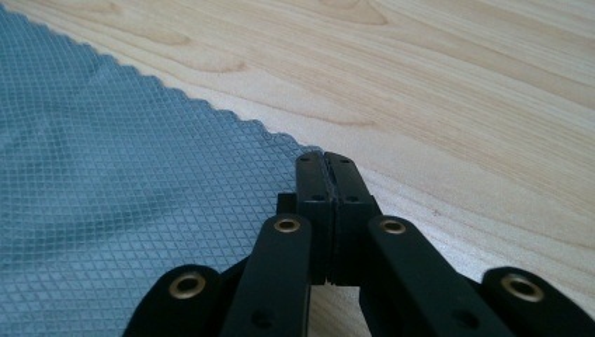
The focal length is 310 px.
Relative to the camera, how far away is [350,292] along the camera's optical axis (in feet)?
0.308

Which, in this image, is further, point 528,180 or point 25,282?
point 528,180

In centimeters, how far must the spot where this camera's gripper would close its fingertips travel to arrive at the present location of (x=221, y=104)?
5.6

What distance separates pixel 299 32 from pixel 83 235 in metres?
0.125

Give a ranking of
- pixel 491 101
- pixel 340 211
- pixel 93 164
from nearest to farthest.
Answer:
pixel 340 211 < pixel 93 164 < pixel 491 101

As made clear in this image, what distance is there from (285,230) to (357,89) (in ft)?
0.286

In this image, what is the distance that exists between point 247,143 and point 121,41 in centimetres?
9.8

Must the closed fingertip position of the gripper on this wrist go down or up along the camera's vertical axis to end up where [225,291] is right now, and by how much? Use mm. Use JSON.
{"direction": "down", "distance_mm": 19}

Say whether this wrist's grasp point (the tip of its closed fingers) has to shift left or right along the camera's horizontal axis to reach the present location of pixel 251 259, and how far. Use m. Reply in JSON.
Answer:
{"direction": "left", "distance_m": 0.018}

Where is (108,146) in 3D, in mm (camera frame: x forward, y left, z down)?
(109, 67, -8)

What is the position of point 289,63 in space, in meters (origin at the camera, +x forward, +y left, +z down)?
(0.143, 0.003, -0.049)

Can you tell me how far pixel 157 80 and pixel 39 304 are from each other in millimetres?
93

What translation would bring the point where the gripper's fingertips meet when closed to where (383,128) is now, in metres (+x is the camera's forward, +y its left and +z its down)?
(0.015, -0.027, -0.023)

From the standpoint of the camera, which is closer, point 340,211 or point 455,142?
point 340,211

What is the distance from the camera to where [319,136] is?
0.125m

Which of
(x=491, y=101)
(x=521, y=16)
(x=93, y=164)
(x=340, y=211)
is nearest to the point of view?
(x=340, y=211)

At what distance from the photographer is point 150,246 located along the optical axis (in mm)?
92

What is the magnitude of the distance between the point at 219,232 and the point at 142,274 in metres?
0.025

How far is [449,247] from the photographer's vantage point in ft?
0.345

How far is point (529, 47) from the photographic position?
14.8 centimetres

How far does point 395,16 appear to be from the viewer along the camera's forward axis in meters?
0.158

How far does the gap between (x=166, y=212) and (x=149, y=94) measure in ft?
0.171

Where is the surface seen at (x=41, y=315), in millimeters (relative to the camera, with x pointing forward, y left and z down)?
(81, 68, 39)

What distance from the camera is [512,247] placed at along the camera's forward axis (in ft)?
0.345

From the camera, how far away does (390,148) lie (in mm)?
123

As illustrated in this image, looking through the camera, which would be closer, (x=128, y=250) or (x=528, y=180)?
(x=128, y=250)

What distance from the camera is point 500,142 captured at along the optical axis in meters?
0.124
